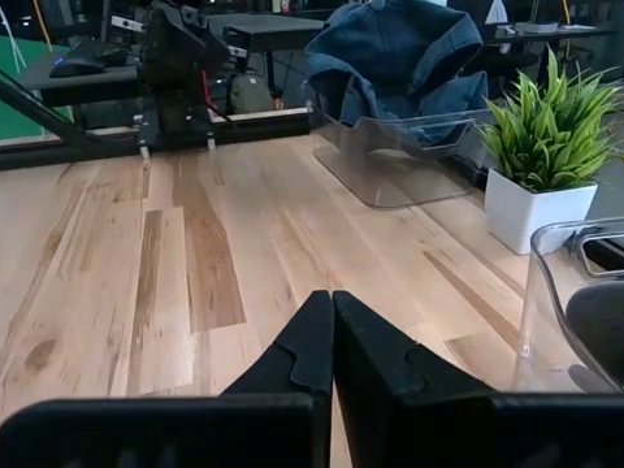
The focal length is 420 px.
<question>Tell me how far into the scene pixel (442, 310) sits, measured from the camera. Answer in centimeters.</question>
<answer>33.9 cm</answer>
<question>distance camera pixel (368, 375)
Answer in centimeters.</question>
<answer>7.2 cm</answer>
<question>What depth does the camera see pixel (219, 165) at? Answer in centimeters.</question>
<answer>62.9 cm</answer>
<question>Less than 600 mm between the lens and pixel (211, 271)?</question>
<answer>Yes</answer>
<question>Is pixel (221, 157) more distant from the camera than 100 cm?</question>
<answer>No</answer>
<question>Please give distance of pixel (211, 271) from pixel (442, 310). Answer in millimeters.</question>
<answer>206 mm</answer>
